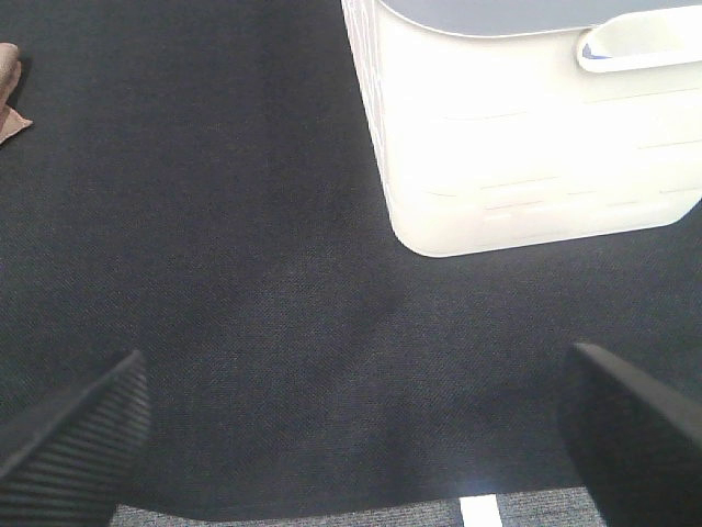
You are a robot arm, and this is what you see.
The spot at pixel (561,259) is how far from the camera, in m? 0.385 metres
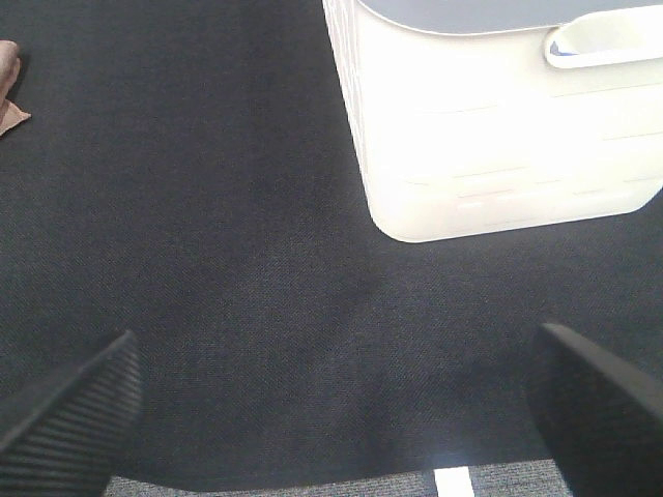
The spot at pixel (453,397) is how far from the camera, in m? 0.325 metres
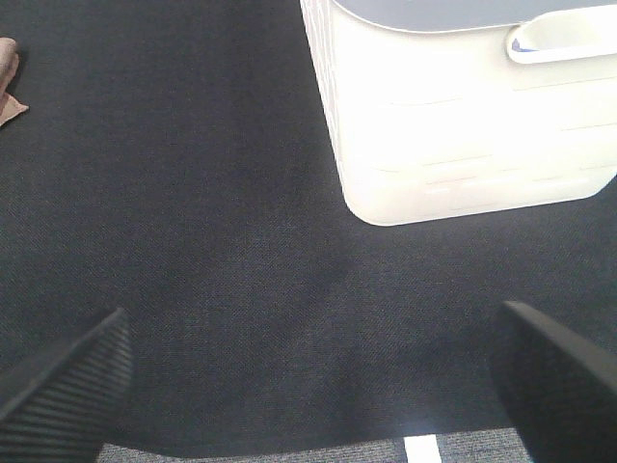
The spot at pixel (413,17) is how far from the camera, in m? 0.210 metres
